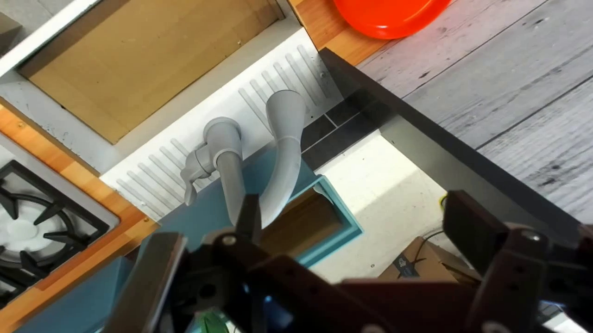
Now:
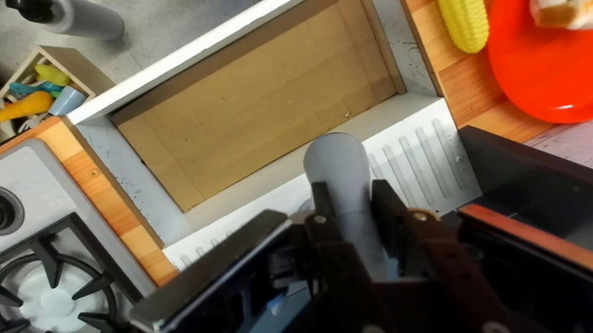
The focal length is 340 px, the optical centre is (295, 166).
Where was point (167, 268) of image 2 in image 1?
[107, 191]
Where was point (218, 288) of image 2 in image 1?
on the gripper
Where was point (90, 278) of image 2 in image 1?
[43, 208]
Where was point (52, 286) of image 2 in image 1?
[13, 218]
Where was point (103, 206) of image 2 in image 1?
[37, 151]
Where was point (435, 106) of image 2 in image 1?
[298, 34]
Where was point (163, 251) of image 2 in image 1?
[100, 179]
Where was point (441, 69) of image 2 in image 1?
[298, 3]
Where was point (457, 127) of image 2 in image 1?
[318, 50]
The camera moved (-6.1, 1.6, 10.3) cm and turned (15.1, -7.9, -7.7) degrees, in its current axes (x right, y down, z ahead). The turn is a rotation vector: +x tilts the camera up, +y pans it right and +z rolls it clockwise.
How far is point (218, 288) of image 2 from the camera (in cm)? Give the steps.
In image 1: it moves with the camera, so can't triangulate
Depth by eye ~ 9.1 cm
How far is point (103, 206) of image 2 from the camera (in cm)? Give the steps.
In image 1: (37, 151)
Lens distortion: small
With the camera's turn undone = (37, 151) rotated by (-15.1, 7.9, 7.7) degrees = (100, 210)
Shift in y = 210 - 206 = 4 px, too small to triangulate
Depth by eye ~ 33.5 cm
